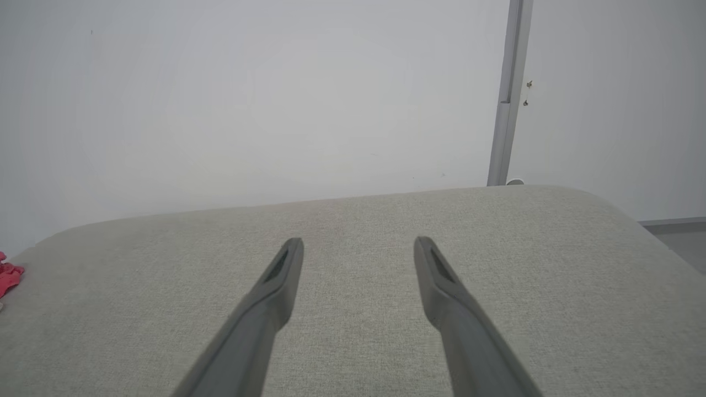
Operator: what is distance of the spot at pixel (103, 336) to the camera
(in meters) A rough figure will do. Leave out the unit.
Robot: 0.29
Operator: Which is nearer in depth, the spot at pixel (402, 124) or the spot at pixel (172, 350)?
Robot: spot at pixel (172, 350)
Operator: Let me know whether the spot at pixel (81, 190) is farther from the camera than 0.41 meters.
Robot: Yes
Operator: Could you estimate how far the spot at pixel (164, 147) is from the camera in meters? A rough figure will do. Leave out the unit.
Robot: 0.61
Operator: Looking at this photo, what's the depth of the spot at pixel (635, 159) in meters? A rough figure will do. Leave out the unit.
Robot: 0.67
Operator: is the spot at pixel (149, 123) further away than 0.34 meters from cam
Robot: Yes
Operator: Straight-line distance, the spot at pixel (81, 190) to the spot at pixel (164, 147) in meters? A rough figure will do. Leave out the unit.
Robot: 0.28
